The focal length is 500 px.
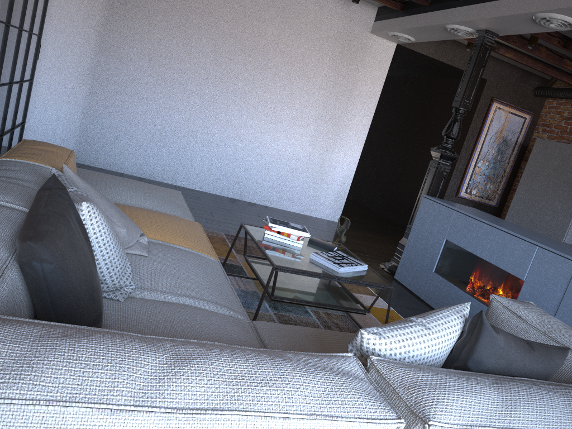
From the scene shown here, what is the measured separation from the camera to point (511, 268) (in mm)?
3422

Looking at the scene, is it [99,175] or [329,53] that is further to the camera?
[329,53]

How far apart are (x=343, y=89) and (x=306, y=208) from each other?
158 cm

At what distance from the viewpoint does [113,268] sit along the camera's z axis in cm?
166

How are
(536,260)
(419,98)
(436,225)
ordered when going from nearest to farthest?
1. (536,260)
2. (436,225)
3. (419,98)

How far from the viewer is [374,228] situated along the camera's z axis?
710 cm

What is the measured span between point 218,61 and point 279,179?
1603 mm

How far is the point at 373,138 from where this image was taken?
30.8ft

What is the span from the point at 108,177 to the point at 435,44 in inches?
190

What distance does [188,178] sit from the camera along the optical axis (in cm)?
594

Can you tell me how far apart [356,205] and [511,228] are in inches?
209

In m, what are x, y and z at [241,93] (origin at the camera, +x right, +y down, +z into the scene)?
(-0.53, -1.47, 5.85)

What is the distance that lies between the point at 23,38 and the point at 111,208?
229cm

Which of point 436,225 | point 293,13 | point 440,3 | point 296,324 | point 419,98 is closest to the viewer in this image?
point 296,324

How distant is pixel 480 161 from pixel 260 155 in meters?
3.26

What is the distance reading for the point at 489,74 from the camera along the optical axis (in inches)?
268

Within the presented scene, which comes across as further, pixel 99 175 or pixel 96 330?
pixel 99 175

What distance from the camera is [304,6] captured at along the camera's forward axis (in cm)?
579

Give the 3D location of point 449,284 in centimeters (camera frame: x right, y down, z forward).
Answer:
(130, 53, 396)

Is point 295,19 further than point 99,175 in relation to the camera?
Yes

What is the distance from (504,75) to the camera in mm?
6890

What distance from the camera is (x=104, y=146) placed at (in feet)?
18.2

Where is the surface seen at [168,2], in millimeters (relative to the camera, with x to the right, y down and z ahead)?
(-1268, -2321, 5342)
